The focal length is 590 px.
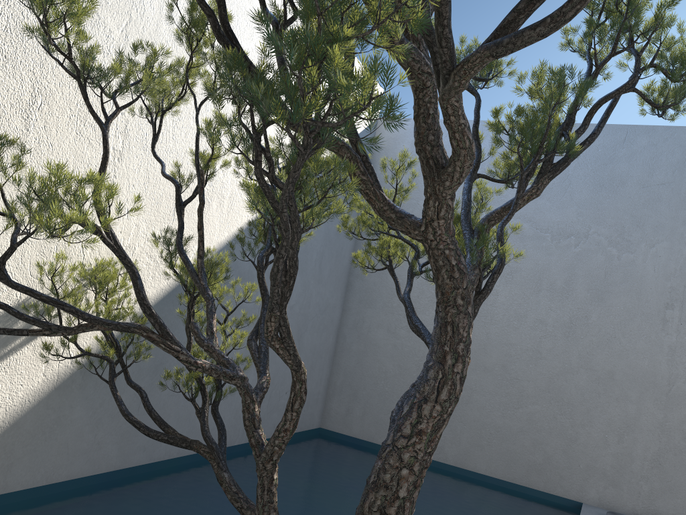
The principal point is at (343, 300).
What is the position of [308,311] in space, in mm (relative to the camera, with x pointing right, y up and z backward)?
(-269, -85, -4616)

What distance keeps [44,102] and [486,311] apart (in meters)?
3.36

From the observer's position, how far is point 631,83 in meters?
2.01

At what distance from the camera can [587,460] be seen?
423 cm

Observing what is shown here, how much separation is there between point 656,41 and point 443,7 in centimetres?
133

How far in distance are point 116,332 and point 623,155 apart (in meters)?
3.67

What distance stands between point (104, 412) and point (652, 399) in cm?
353

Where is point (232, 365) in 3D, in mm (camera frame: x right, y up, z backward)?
(-377, -219, -2012)

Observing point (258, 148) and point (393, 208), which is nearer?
point (258, 148)

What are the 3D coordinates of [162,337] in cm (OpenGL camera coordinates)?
(-56, -12, -184)

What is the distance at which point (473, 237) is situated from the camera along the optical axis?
2.07 m

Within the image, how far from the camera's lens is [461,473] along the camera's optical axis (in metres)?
4.59

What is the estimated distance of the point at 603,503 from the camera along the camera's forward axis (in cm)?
416

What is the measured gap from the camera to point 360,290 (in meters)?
5.11

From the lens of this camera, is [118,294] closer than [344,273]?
Yes

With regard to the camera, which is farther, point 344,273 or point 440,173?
point 344,273

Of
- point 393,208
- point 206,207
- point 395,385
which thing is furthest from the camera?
point 395,385

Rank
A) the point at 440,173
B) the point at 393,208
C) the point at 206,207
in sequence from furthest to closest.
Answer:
1. the point at 206,207
2. the point at 393,208
3. the point at 440,173

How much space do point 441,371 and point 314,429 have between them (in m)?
3.44

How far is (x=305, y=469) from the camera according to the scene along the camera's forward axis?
3915 millimetres

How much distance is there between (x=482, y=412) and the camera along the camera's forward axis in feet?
15.0

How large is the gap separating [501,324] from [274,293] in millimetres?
3356

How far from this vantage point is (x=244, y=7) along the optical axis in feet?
11.0
